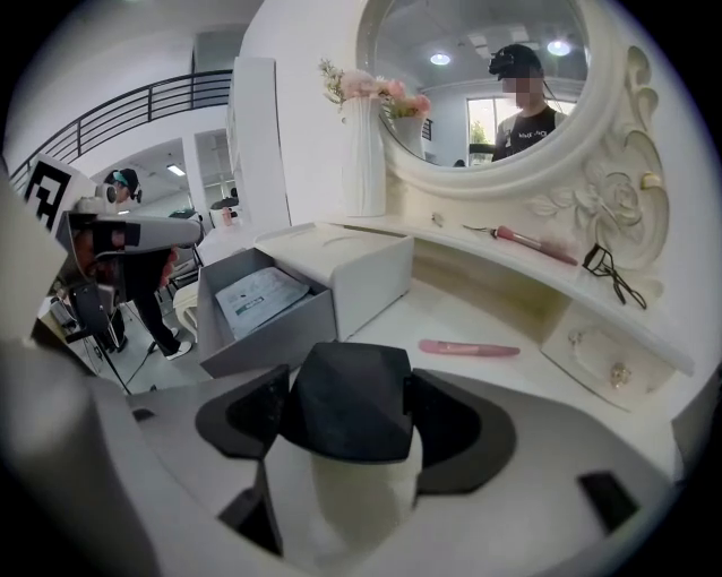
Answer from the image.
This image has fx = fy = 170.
(1) what is distance of the small bottle at (346, 421) to the camera
Solution: The small bottle at (346, 421) sits 82 millimeters from the camera.
(2) What distance is the spot at pixel (302, 315) from the camera at?
Solution: As far as I can tell, the spot at pixel (302, 315) is 129 millimeters from the camera.
(3) Depth of the spot at pixel (487, 363) from the viewer?
Solution: The camera sees the spot at pixel (487, 363) at a depth of 141 millimeters.
(4) the spot at pixel (374, 134) further than 200 millimeters from cam
True or false?
Solution: True
(5) Camera distance of the spot at pixel (389, 199)?
Solution: Relative to the camera, the spot at pixel (389, 199) sits at a depth of 345 millimeters.
